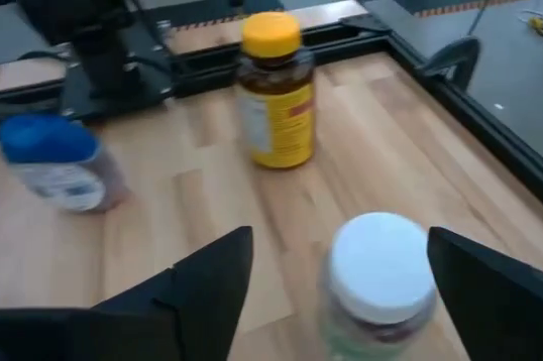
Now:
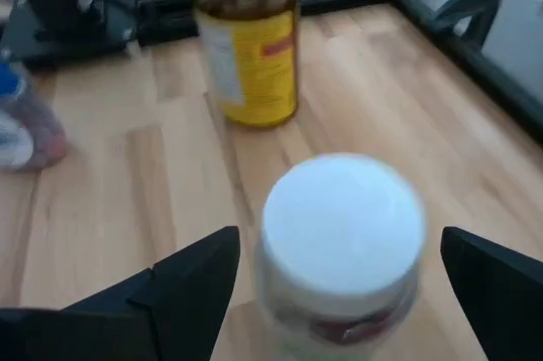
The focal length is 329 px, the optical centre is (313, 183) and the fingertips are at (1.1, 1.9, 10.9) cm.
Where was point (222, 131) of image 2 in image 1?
[251, 173]
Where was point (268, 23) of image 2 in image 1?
[294, 94]
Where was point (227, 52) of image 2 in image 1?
[260, 115]
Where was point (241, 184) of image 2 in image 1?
[272, 218]
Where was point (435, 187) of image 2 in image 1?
[431, 213]
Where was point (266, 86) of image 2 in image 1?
[291, 139]
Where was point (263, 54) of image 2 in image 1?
[289, 116]
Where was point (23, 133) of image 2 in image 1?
[98, 184]
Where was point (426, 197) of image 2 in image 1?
[425, 222]
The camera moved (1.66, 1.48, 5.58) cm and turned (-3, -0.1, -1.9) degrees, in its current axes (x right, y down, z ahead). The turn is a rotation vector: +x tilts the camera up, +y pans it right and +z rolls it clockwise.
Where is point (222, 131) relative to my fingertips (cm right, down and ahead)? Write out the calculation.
In image 1: (251, 173)
Lens distortion: small
With the camera's turn undone = (251, 173) rotated by (3, 0.1, 1.9) degrees = (252, 154)
Shift in x = 252 - 222 = 30 px
Pixels from centre = 252 - 313 = -61 px
Depth = (focal length * move right - pixels from centre * move ahead) / shift = (329 * 1.66 - (-61) * 5.58) / 30 = (546.14 - (-340.38)) / 30 = 886.52 / 30 = 29.6 cm
Right of the camera = (x - centre x) * depth / focal length = (222 - 313) * 29.6 / 329 = -8.2 cm
Down from the camera = (y - centre y) * depth / focal length = (131 - 183) * 29.6 / 329 = -4.7 cm
Offset = (right, down, depth) - fingertips = (-8.2, -4.7, 29.6) - (1.1, 1.9, 10.9) = (-9.3, -6.6, 18.7) cm
Between the fingers? no
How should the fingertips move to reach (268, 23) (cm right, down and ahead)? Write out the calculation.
In image 1: (294, 94)
Lens distortion: small
With the camera's turn undone = (294, 94) rotated by (3, 0.1, 1.9) degrees = (298, 75)
Shift in y = 75 - 23 = 52 px
Pixels from centre = 75 - 183 = -108 px
Depth = (focal length * move down - pixels from centre * move ahead) / shift = (329 * 1.48 - (-108) * 5.58) / 52 = (486.92 - (-602.64)) / 52 = 1089.56 / 52 = 21.0 cm
Right of the camera = (x - centre x) * depth / focal length = (268 - 313) * 21.0 / 329 = -2.9 cm
Down from the camera = (y - centre y) * depth / focal length = (23 - 183) * 21.0 / 329 = -10.2 cm
Offset = (right, down, depth) - fingertips = (-2.9, -10.2, 21.0) - (1.1, 1.9, 10.9) = (-4.0, -12.1, 10.1) cm
Between the fingers? no
